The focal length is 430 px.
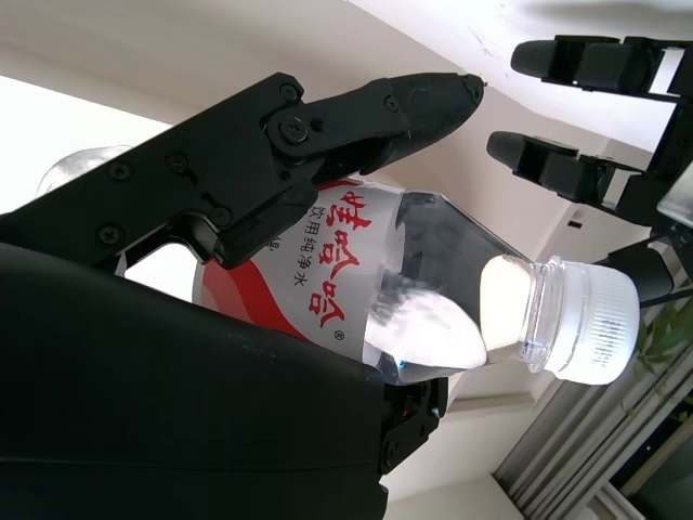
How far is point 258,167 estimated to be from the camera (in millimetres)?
77

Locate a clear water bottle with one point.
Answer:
[432,293]
